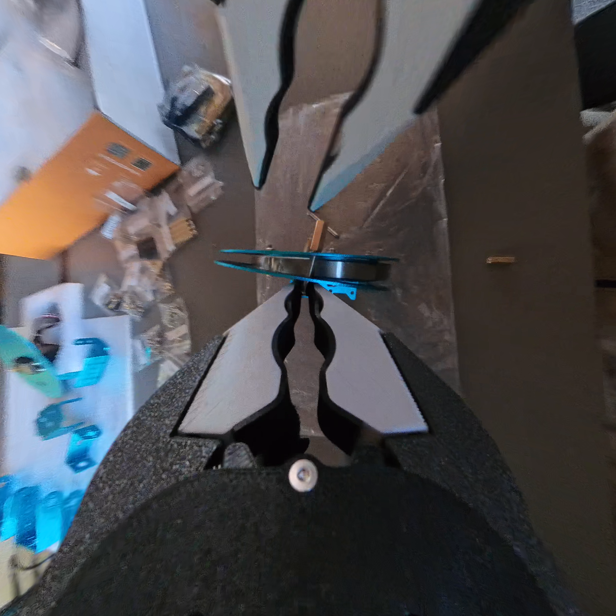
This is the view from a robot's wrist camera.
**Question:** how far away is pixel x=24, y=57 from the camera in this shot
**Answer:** 31.8 cm

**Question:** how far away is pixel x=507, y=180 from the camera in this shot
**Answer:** 19.1 cm

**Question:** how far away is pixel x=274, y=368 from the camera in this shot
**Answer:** 8.0 cm

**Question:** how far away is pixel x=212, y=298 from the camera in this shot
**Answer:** 28.1 cm

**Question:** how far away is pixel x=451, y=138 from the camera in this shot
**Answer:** 20.5 cm

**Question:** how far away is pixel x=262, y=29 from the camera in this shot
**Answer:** 8.3 cm

